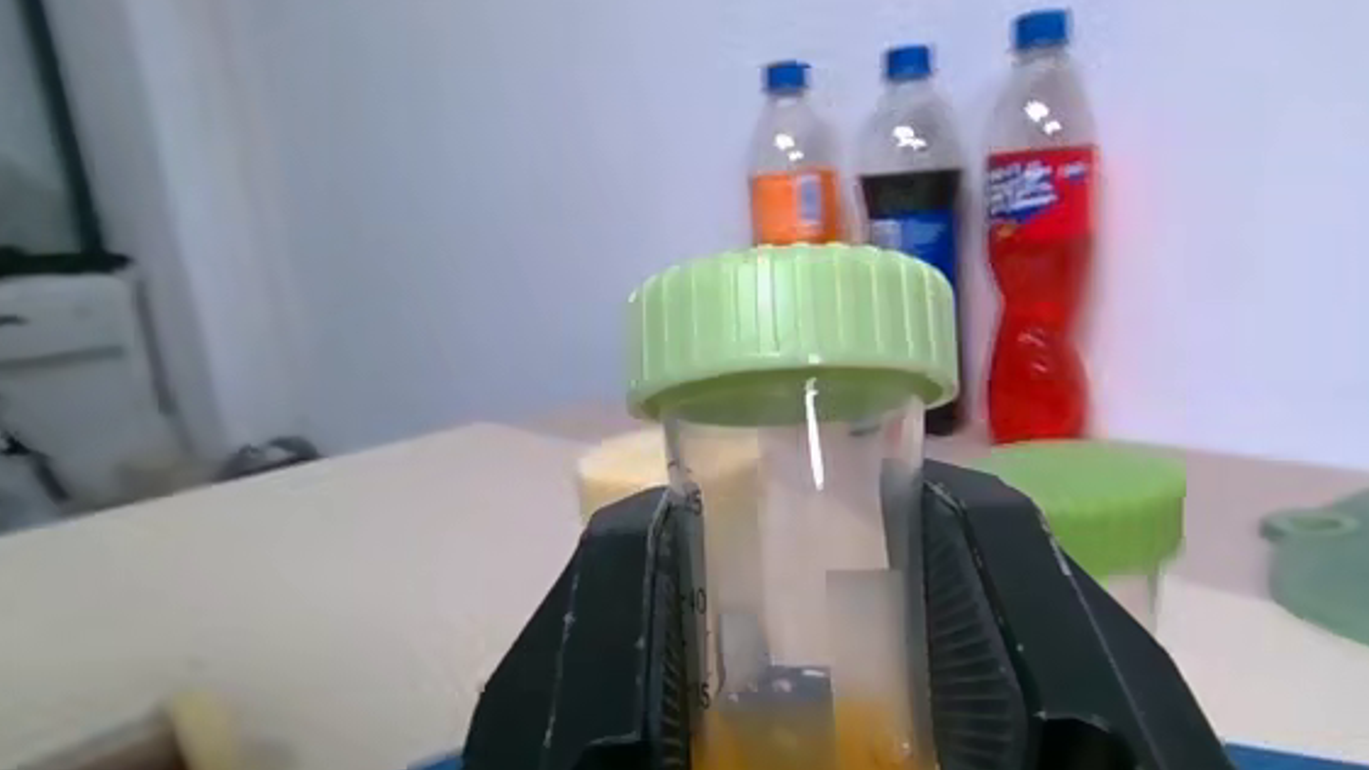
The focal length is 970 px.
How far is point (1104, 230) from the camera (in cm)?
55.9
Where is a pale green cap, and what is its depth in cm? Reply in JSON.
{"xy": [758, 313], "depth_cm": 8.3}
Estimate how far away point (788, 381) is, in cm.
8.6
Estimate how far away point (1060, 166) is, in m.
0.528
